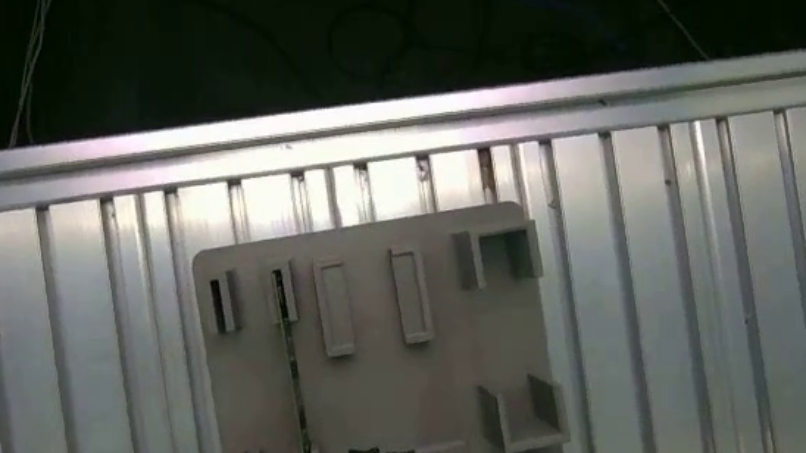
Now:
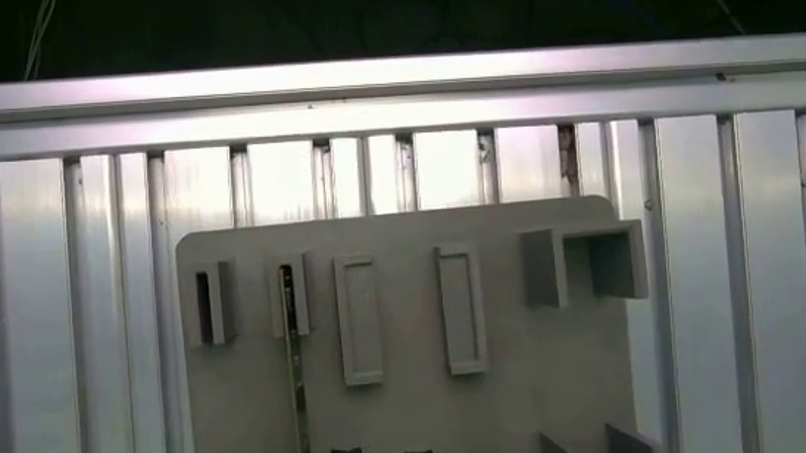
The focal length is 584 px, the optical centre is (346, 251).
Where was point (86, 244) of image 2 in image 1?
[121, 263]
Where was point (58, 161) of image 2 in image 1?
[95, 201]
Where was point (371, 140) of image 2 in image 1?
[335, 169]
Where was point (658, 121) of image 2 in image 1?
[554, 141]
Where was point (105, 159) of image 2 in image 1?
[131, 197]
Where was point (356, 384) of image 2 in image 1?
[335, 355]
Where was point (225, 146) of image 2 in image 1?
[224, 181]
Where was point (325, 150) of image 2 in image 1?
[301, 179]
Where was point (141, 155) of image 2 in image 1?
[160, 192]
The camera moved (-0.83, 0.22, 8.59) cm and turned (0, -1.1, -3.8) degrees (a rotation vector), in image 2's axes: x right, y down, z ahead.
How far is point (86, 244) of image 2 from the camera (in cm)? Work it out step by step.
Same point in image 1: (121, 263)
Lens distortion: small
With the camera's turn undone = (121, 263) rotated by (0, 1.1, 3.8) degrees = (133, 248)
Shift in x = 133 - 86 = 47 px
Pixels from centre = 133 - 346 = -213 px
Depth = (focal length · move right - pixels from centre · move ahead) / shift = (584 · (-0.83) - (-213) · 8.59) / 47 = (-484.72 - (-1829.67)) / 47 = 1344.95 / 47 = 28.6 cm
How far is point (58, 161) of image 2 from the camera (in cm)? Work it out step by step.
Same point in image 1: (95, 201)
Lens distortion: small
With the camera's turn undone = (95, 201) rotated by (0, 1.1, 3.8) degrees = (112, 185)
Shift in x = 112 - 58 = 54 px
Pixels from centre = 112 - 346 = -234 px
Depth = (focal length · move right - pixels from centre · move ahead) / shift = (584 · (-0.83) - (-234) · 8.59) / 54 = (-484.72 - (-2010.06)) / 54 = 1525.34 / 54 = 28.2 cm
